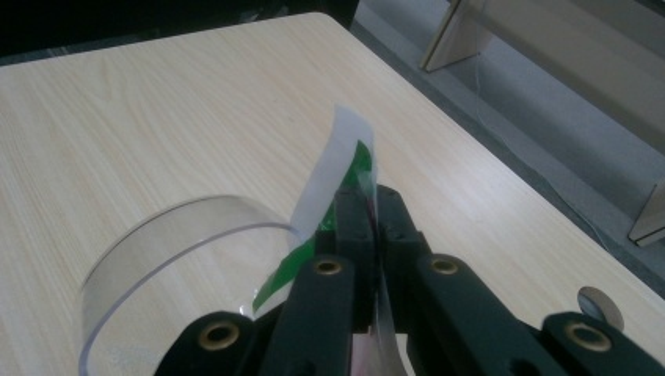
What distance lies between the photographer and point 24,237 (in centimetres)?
25.1

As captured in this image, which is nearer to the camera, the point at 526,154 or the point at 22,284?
the point at 22,284

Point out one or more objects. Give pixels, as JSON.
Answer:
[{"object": "clear cup", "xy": [181, 235]}, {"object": "thin green-and-white sachet", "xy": [345, 165]}]

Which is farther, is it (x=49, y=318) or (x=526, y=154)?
(x=526, y=154)

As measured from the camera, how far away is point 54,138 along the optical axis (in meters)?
0.303

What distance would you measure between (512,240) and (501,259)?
32 millimetres

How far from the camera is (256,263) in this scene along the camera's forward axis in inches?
11.13

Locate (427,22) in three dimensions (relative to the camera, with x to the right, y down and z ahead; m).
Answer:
(0.578, -1.003, 2.054)

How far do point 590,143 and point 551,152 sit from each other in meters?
0.330

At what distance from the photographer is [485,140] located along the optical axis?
1.552 metres

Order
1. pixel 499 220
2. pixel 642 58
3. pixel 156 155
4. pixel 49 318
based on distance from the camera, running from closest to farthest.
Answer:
pixel 49 318 → pixel 156 155 → pixel 499 220 → pixel 642 58

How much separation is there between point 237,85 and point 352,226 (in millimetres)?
361

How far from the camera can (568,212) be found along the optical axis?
141.1 cm

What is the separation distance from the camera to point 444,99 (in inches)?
65.13

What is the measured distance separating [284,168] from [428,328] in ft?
0.971

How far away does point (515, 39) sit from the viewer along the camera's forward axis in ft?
4.667

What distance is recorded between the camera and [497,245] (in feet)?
1.179

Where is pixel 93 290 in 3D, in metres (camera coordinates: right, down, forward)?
(-0.065, 0.028, 0.092)
